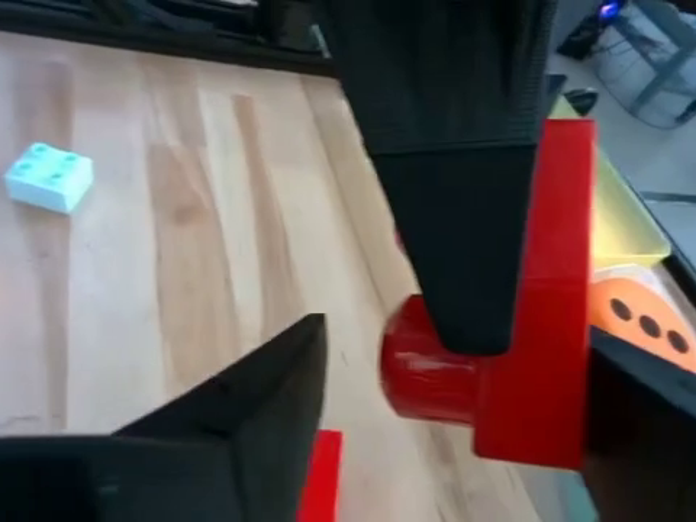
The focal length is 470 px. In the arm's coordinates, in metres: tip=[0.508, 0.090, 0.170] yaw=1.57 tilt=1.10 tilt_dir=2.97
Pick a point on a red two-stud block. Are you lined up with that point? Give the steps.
Red two-stud block: pixel (511, 393)
Going straight down, the gripper lands at: (444, 337)
Gap right in the picture: about 0.003 m
Gap up in the picture: about -0.022 m
Picture right, in the arm's axes = (cos(yaw), sin(yaw)) = (cos(1.57), sin(1.57)) = (0.001, 1.000)
Picture up, in the arm's axes = (-sin(yaw), cos(yaw)) = (-1.000, 0.001)
Move = gap right * picture right + gap up * picture up = 0.003 * (0.001, 1.000) + (-0.022) * (-1.000, 0.001) = (0.022, 0.003) m
New position = tip + move = (0.508, 0.090) + (0.022, 0.003) = (0.530, 0.093) m
Distance to move = sqrt(0.022^2 + 0.003^2) = 0.022 m
Lined up (within 0.02 m)? 0.022 >= 0.02, so no
